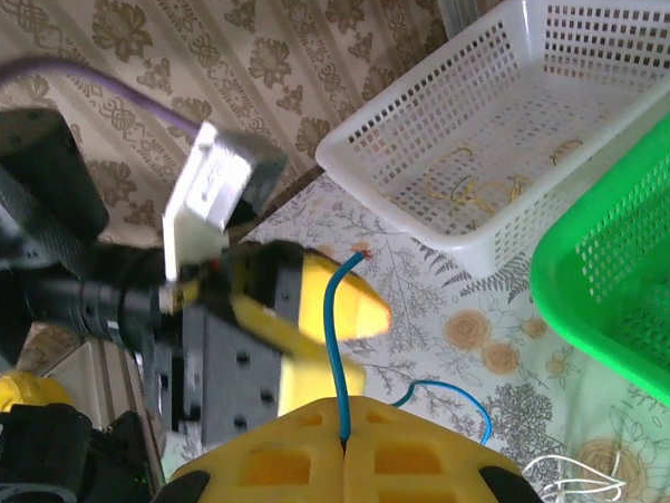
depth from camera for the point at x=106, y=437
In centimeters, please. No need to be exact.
46
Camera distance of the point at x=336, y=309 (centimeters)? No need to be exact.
26
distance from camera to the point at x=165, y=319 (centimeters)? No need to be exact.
19
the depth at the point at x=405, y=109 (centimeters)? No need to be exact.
53
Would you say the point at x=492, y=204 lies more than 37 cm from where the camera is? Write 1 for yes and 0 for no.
1
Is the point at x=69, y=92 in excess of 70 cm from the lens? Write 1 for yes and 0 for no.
0
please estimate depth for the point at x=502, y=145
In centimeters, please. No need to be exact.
52
